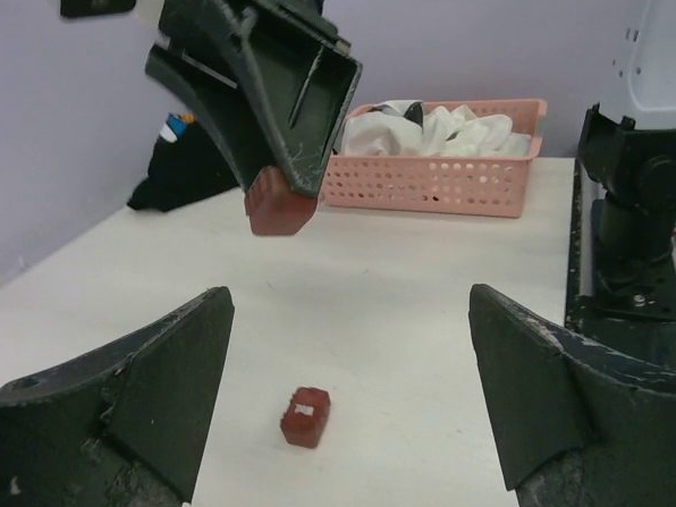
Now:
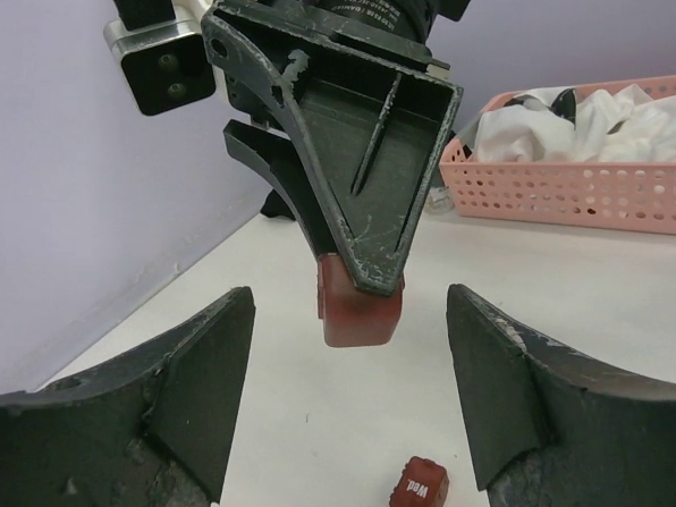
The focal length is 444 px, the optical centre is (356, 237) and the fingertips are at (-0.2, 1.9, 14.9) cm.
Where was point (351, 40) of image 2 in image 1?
[286, 9]
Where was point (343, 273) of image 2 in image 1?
[282, 182]
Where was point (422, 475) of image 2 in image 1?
[308, 400]
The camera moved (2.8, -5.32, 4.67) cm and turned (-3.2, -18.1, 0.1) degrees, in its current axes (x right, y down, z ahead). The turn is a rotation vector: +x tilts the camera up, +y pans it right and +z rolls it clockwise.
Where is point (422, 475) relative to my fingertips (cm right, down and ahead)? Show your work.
Same point in image 1: (308, 400)
Lens distortion: small
Without the rotation = (308, 400) rotated by (3.2, 18.1, -0.1) degrees = (450, 375)
Parallax in y = 375 - 475 = -100 px
Pixels from centre = 375 - 237 = 138 px
Depth = (focal length · move down - pixels from centre · move ahead) / parallax = (444 · (-5.32) - 138 · 4.67) / (-100) = (-2362.08 - 644.46) / (-100) = -3006.54 / (-100) = 30.1 cm
Right of the camera ≈ 4.5 cm
Down from the camera ≈ 16.4 cm
From the fingertips = (right, down, depth) - fingertips = (4.5, 16.4, 30.1) - (-0.2, 1.9, 14.9) = (4.7, 14.5, 15.2) cm
Between the fingers? no
